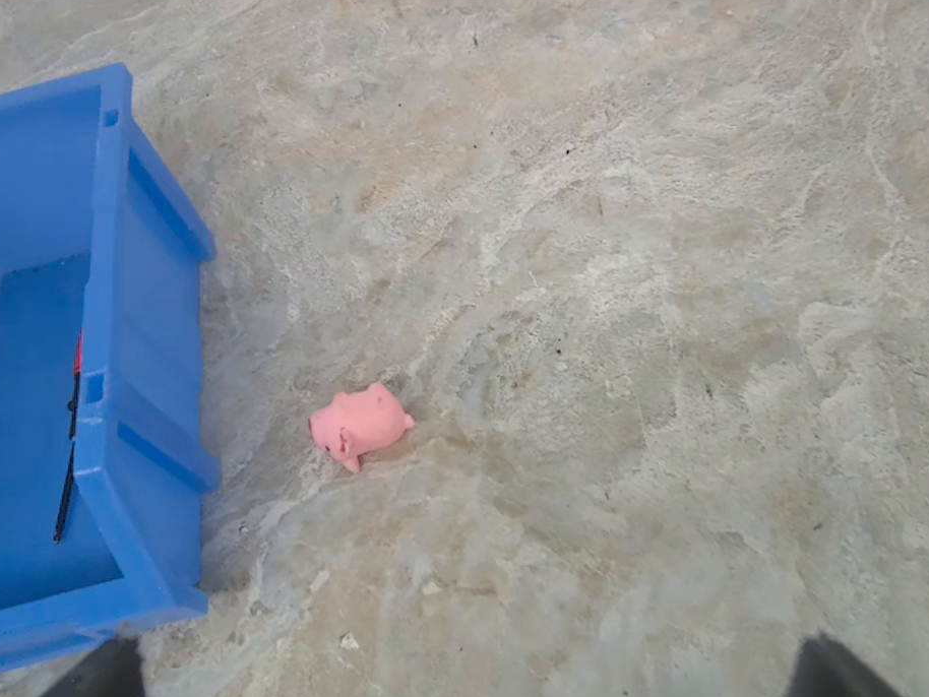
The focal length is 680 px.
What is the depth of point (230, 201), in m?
0.442
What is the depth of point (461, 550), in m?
0.323
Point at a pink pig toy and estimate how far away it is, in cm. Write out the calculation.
Location: (361, 424)
Edges: (326, 449), (393, 395)
Size in the image = √((393 - 326)² + (449 - 395)²) = 86 px
Physical size ≈ 4.0 cm
Depth = focal length × physical size / size in the image = 680 × 4.0 / 86 = 31.6 cm
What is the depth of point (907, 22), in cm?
44.8
